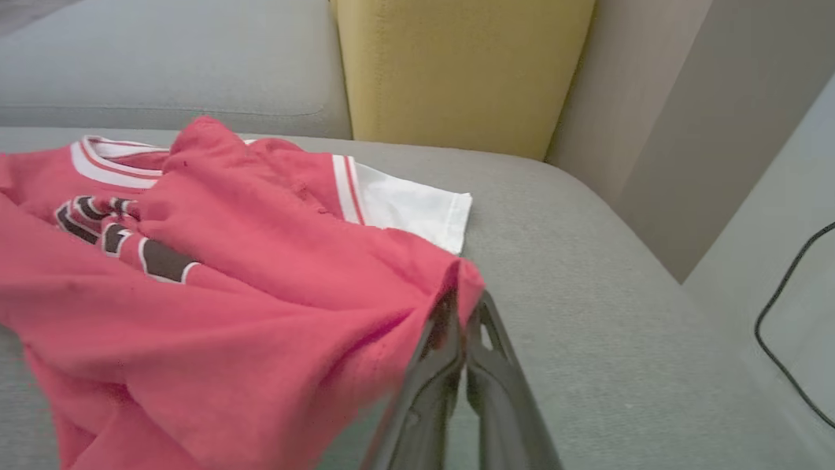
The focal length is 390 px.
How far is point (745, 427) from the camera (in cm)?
23.8
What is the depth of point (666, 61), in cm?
44.2
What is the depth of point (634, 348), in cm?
27.3
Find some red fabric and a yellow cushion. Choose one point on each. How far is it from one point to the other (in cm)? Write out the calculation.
Red fabric: pixel (215, 286), depth ≈ 15.3 cm
Yellow cushion: pixel (459, 42), depth ≈ 48.4 cm
Difference in the image plane ≈ 30.9 cm
Depth difference = 48.4 - 15.3 = 33.1 cm
Total distance = √(difference in the image plane² + depth difference²) = √(30.9² + 33.1²) = 45.3 cm
